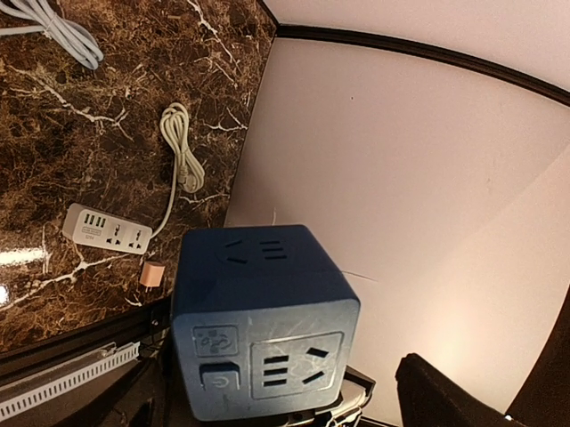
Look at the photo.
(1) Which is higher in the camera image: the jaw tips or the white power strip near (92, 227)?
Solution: the white power strip near (92, 227)
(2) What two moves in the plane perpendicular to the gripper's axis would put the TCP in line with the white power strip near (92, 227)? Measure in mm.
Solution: left: 257mm, then down: 78mm
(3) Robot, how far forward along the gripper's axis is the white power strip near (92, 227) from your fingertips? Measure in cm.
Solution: ~26cm
